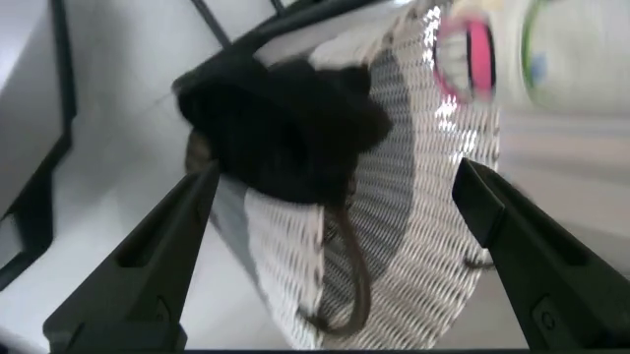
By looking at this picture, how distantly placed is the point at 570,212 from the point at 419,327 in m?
0.82

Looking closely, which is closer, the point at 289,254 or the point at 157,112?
the point at 289,254

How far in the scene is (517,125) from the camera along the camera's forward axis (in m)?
0.92

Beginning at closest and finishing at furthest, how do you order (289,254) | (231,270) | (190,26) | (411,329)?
(289,254)
(411,329)
(190,26)
(231,270)

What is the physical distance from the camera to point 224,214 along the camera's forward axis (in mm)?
464

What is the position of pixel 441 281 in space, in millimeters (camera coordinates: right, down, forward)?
(197, 164, 492)

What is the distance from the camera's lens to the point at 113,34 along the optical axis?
52.1 cm

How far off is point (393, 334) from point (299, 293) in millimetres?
255

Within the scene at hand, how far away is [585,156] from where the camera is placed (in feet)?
2.72

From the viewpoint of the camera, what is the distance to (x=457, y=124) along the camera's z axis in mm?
466

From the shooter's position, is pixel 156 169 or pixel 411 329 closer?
pixel 411 329

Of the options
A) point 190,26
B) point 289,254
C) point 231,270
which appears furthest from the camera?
point 231,270

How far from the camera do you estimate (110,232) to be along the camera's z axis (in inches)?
23.24

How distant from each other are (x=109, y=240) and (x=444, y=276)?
0.60 m

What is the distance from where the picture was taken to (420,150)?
532mm

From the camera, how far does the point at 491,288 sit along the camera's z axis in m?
1.01

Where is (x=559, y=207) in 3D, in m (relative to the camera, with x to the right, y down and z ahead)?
(0.774, 0.102, 0.994)

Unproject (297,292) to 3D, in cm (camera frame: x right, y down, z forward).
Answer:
(-1.6, 11.2, 30.5)

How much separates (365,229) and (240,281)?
339 millimetres

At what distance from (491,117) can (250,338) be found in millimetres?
752

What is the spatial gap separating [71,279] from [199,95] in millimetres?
533

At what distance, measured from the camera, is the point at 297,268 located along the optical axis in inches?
11.77

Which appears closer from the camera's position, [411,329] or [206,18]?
[411,329]
